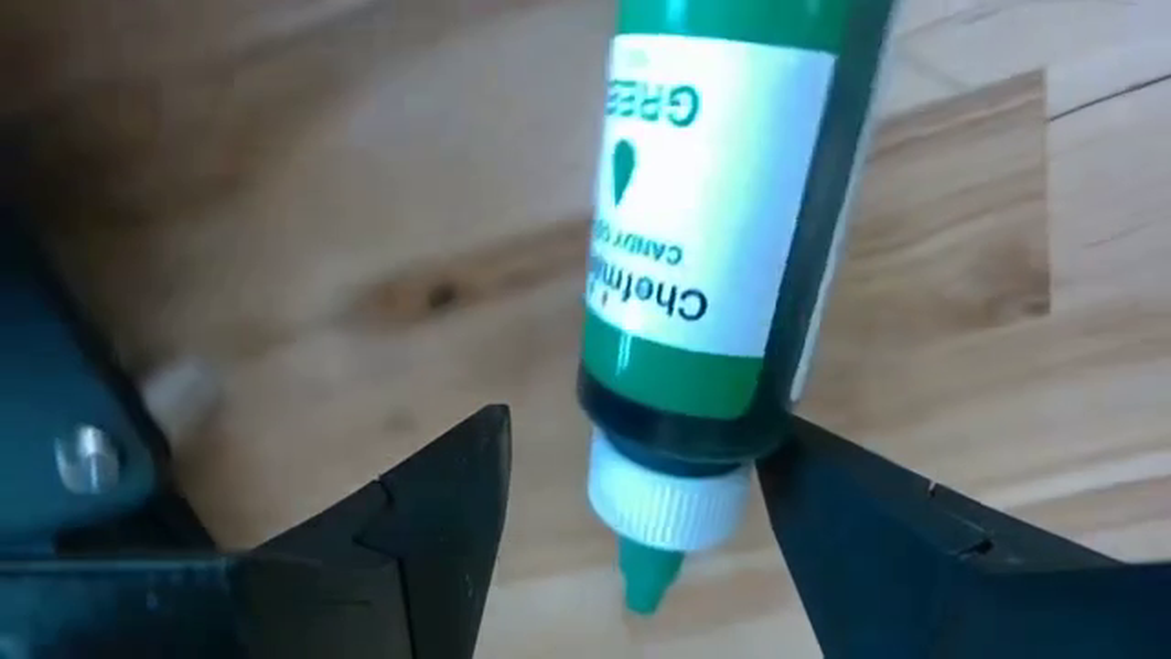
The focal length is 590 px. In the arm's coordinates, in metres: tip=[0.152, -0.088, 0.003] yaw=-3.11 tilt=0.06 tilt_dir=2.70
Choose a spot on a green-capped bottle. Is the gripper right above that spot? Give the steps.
Green-capped bottle: pixel (741, 74)
Where the gripper would land: (643, 438)
Offset right in the image ≈ 0.006 m
Offset up in the image ≈ 0.061 m
Image right, in the arm's axes = (cos(yaw), sin(yaw)) = (cos(-3.11), sin(-3.11)) = (-1.000, -0.032)
Image up, in the arm's axes = (-sin(yaw), cos(yaw)) = (0.032, -1.000)
Move = offset right × image right + offset up × image up = 0.006 × (-1.000, -0.032) + 0.061 × (0.032, -1.000) = (-0.004, -0.061) m
Target = tip + move = (0.152, -0.088) + (-0.004, -0.061) = (0.148, -0.149) m
Length of the move = √((-0.004)² + (-0.061)²) = 0.061 m
Lined up (within 0.02 m)? 0.061 ≥ 0.02, so no
